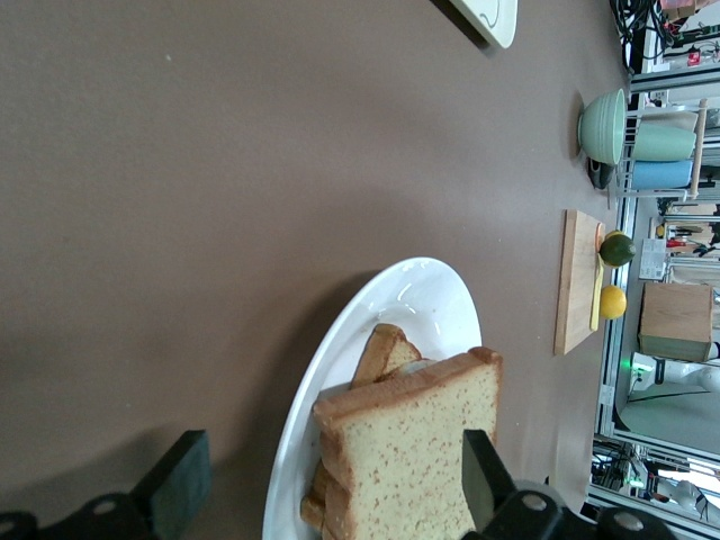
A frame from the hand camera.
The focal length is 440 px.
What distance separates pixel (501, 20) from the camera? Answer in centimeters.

38.0

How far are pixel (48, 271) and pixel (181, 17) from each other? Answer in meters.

0.100

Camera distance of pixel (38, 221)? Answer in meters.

0.127

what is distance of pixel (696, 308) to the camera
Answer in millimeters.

2311

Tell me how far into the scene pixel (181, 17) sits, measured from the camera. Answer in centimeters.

15.7

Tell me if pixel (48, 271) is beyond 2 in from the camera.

Yes.

